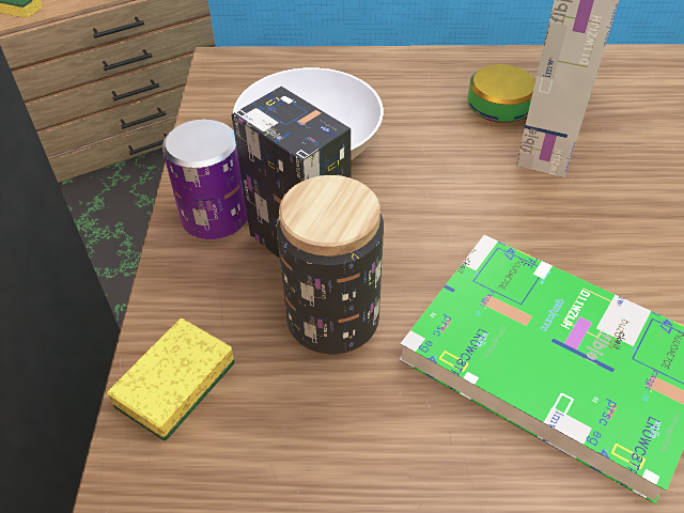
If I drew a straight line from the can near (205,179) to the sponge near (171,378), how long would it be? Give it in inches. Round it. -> 8 in
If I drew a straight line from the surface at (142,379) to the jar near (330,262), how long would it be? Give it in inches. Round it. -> 8 in
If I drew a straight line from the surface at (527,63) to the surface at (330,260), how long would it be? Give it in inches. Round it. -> 22 in
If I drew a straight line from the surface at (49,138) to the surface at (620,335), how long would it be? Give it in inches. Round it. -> 65 in
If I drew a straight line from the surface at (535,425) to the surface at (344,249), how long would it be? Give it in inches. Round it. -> 9 in
